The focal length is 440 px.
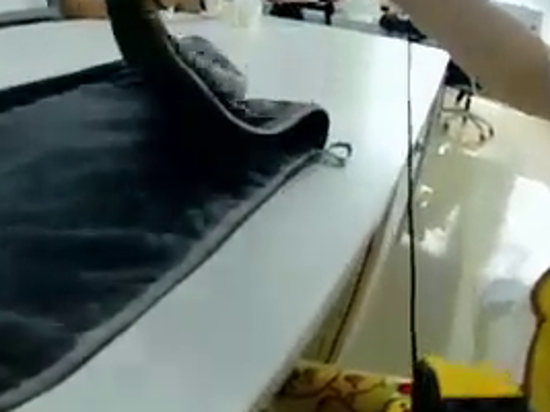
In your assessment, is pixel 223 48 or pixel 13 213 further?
pixel 223 48

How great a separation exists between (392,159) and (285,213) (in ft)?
0.60

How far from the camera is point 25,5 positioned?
7.513 ft

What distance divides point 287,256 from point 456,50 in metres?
0.23

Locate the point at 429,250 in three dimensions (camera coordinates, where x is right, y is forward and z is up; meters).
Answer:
(0.732, 1.953, -0.215)

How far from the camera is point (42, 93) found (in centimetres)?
43.1

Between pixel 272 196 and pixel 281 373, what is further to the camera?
pixel 272 196

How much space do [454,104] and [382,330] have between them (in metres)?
3.42

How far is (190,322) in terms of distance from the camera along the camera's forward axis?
199 millimetres

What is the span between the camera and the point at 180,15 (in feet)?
5.18

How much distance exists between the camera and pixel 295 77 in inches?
28.90

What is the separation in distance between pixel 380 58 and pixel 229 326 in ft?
3.63

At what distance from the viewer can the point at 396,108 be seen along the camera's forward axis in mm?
644

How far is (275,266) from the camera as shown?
250 millimetres

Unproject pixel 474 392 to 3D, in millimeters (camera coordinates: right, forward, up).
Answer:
(52, 94, -47)

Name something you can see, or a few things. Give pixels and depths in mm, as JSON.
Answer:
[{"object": "dark grey fluffy towel", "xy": [48, 188], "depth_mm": 270}]

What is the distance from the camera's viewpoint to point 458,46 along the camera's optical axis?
328mm
